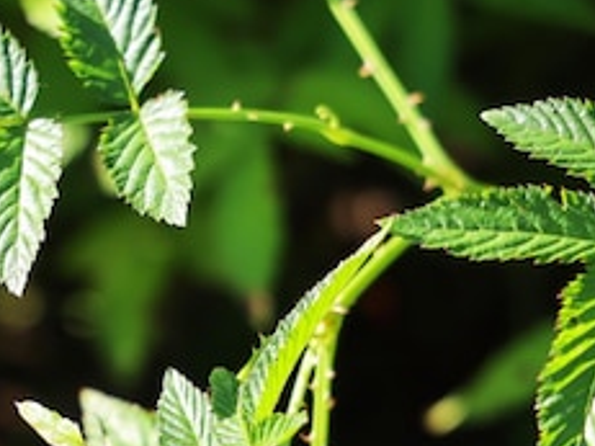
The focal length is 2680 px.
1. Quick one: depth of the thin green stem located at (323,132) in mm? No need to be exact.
390 mm
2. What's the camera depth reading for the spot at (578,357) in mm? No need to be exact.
361 mm
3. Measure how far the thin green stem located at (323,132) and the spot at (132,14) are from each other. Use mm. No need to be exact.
33 mm
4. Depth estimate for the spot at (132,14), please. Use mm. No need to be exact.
386 mm
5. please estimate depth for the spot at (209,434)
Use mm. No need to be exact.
363 mm
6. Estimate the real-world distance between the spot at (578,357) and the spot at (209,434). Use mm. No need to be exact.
51 mm
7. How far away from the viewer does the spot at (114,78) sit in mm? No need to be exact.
385 mm
